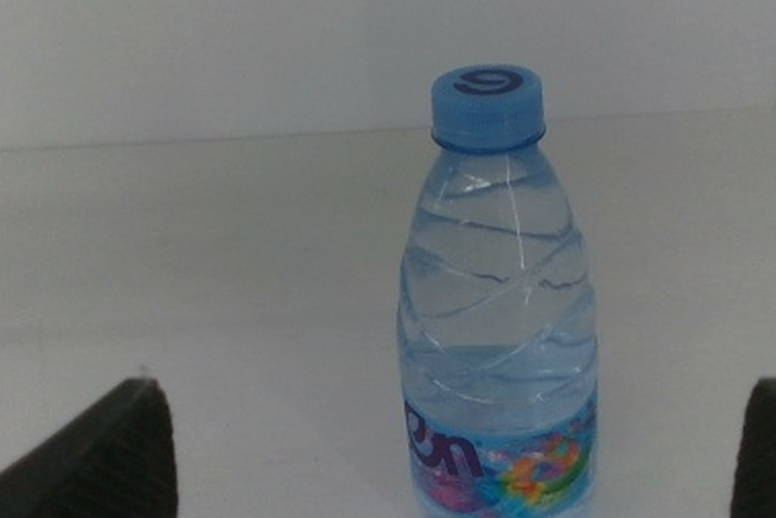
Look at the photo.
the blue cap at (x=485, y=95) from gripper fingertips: 14.4 cm
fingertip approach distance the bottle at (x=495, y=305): 14.0 cm
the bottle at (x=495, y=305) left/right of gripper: right
